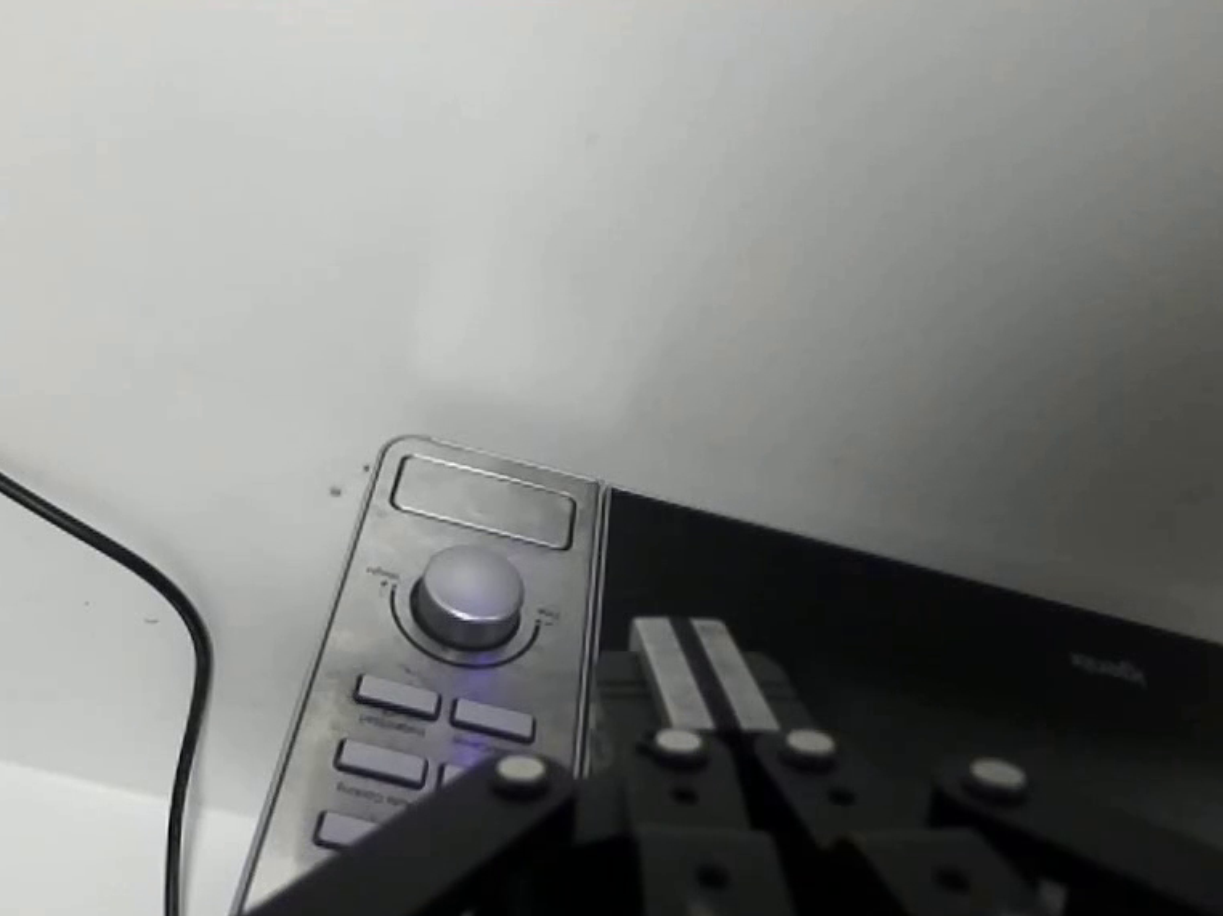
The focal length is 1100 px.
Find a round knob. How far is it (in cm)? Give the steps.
Position in the image: (463, 599)
Edges: (413, 597), (522, 597)
Size in pixels = 522 − 413 = 109 px
True size ≈ 3.2 cm
Distance from the camera = focal length × true size / size in pixels = 1100 × 3.2 / 109 = 32.3 cm
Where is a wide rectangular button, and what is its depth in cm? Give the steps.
Position in the image: (477, 716)
Edges: (453, 711), (533, 730)
Size in pixels = √((533 − 453)² + (730 − 711)²) = 82 px
True size ≈ 2.2 cm
Distance from the camera = focal length × true size / size in pixels = 1100 × 2.2 / 82 = 29.5 cm
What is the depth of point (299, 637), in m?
0.483
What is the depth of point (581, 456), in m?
0.390
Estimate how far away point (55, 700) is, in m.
0.545
